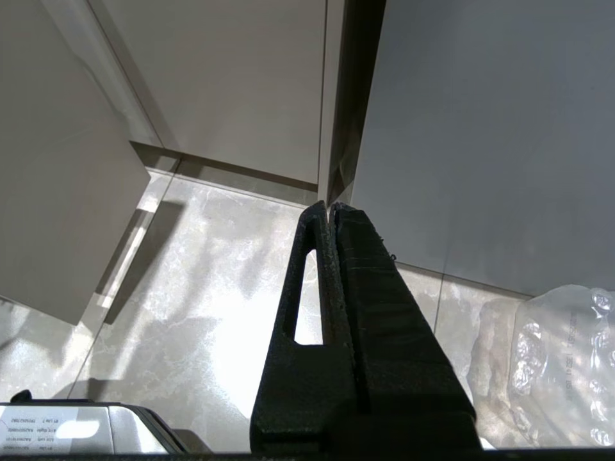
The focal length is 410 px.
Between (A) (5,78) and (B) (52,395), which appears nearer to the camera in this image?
(A) (5,78)

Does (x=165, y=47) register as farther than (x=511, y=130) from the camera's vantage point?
Yes

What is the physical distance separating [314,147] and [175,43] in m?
0.256

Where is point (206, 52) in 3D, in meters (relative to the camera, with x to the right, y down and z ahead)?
(-0.136, -0.238, 0.550)

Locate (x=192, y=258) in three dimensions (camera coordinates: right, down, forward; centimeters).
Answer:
(-23.2, 5.7, 82.6)

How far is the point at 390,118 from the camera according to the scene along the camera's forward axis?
1.508 ft

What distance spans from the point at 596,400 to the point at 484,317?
20.8 centimetres

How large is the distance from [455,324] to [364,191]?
34.8cm

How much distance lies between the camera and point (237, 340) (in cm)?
76.6

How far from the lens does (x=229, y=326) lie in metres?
0.776

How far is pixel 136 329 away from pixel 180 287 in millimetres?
109

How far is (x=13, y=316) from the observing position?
2.525 feet

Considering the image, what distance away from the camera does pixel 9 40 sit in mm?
424

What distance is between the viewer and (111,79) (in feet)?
2.169

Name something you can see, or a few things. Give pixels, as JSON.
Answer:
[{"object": "clear plastic bag", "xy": [592, 365]}]

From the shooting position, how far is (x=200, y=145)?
767 millimetres

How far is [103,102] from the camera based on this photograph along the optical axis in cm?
60.4
